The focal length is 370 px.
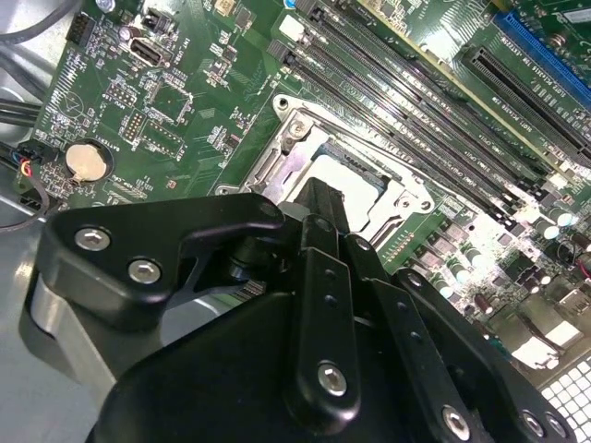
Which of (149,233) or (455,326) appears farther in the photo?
(455,326)

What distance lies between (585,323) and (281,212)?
207 mm

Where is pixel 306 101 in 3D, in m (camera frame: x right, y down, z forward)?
(0.006, -0.057, 0.177)

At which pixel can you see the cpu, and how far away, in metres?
[350,172], 0.185 metres

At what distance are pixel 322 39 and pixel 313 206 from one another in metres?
0.08

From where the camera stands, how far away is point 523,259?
0.707ft

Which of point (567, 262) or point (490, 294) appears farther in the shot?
point (490, 294)

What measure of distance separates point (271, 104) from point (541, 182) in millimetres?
142

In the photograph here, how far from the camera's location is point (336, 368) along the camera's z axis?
2.59 inches

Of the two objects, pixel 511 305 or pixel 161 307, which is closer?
pixel 161 307

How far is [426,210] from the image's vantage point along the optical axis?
20.2 cm

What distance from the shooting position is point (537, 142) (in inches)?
7.42

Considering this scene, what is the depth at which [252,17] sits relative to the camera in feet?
0.54

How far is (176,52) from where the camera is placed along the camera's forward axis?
0.17 meters

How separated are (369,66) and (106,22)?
0.12 m

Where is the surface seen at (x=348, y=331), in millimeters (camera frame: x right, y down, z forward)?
(11, 23, 76)

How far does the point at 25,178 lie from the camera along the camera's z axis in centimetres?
19.4

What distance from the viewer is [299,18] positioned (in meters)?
0.15
